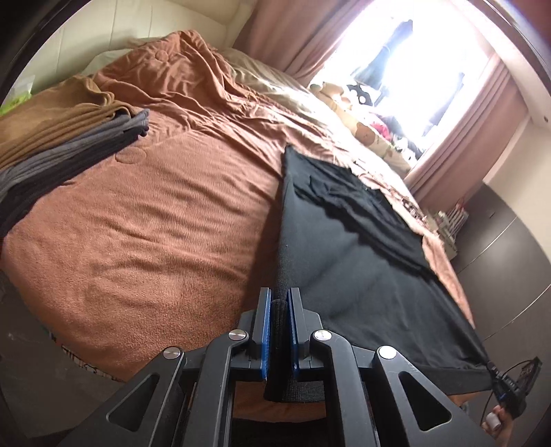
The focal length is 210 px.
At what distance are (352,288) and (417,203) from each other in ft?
6.223

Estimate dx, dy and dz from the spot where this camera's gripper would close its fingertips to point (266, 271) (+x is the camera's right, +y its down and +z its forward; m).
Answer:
(-0.013, 0.004, 0.125)

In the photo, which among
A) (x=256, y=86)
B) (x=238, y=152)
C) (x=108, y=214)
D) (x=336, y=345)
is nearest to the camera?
(x=336, y=345)

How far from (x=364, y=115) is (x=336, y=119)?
66.3cm

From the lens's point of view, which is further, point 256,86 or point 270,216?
point 256,86

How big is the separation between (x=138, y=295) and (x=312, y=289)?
0.669ft

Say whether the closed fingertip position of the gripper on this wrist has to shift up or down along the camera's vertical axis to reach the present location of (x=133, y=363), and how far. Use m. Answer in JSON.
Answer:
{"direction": "down", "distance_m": 0.065}

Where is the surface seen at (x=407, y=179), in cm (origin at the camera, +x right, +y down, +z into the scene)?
(118.7, -54.5, 161.4)

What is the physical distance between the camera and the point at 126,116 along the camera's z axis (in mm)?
224

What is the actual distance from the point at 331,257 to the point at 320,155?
493mm

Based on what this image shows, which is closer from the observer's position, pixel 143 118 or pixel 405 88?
pixel 143 118

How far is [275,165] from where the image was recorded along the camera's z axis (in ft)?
1.608

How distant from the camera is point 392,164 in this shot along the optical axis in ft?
5.398

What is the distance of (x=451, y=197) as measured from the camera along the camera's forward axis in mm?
1562

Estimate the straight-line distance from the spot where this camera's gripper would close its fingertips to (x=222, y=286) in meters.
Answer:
0.099

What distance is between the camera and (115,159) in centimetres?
24.4

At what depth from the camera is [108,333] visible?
0.394 feet

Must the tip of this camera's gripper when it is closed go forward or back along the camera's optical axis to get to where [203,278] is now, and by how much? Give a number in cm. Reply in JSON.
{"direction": "forward", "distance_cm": 7.6}

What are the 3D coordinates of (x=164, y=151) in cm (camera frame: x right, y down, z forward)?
(-19.8, -15.4, 31.1)

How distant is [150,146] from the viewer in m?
0.303

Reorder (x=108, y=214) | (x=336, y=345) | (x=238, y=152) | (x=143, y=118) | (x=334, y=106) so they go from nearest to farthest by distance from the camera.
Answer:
(x=336, y=345) → (x=108, y=214) → (x=143, y=118) → (x=238, y=152) → (x=334, y=106)

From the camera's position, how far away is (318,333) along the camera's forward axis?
7.9cm

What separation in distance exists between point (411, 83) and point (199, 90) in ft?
7.317

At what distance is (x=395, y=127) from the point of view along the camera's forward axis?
160.1 centimetres

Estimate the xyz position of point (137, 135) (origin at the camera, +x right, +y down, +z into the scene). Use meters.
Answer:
(-0.244, -0.182, 0.280)

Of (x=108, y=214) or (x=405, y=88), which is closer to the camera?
(x=108, y=214)

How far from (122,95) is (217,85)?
32.0 centimetres
